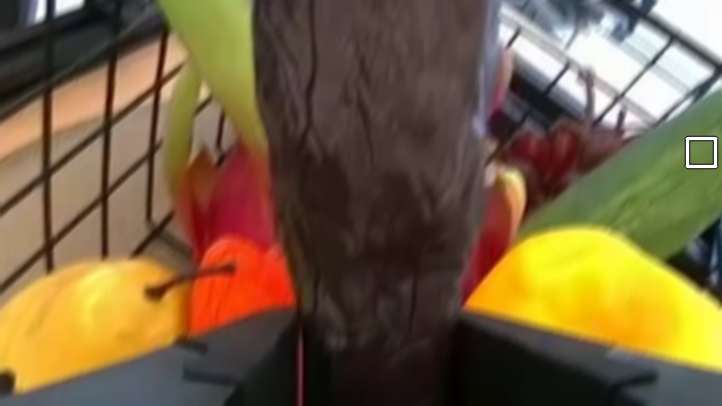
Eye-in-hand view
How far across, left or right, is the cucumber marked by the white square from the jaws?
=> Right 134 mm
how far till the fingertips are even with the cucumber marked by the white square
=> 152 mm
